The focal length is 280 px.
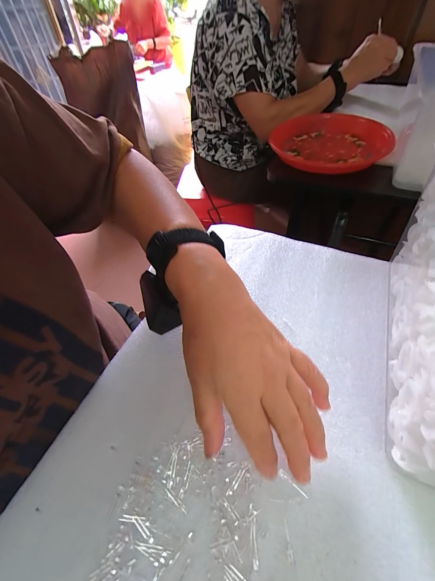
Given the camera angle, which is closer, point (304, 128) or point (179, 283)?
point (179, 283)

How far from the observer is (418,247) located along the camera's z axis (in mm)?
271

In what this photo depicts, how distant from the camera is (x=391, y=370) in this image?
10.31 inches

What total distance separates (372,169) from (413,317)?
41.7cm

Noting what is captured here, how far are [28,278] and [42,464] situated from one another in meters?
0.151

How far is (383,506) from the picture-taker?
204 mm

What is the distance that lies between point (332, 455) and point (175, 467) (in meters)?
0.126

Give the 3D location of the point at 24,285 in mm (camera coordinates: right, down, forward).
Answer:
(-141, -4, 203)

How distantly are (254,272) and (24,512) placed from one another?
30.3 cm

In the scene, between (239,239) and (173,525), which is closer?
(173,525)

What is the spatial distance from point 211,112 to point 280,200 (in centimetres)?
31.0

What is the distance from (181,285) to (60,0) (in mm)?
2160

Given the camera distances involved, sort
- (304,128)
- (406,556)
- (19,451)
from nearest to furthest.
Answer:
(406,556) < (19,451) < (304,128)

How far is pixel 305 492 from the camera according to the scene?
0.681ft

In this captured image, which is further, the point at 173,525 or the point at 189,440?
the point at 189,440

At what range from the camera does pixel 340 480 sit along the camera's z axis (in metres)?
0.213

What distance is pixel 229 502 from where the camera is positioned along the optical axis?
20.2cm

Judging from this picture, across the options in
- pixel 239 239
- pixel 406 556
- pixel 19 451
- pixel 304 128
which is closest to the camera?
pixel 406 556

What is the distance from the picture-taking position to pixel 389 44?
1.903ft

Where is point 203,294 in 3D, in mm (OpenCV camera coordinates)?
(-10, 3, 212)

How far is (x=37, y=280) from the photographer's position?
21.1 cm

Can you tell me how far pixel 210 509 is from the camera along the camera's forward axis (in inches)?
7.90

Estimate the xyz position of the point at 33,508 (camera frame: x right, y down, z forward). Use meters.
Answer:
(-0.137, 0.161, 0.206)
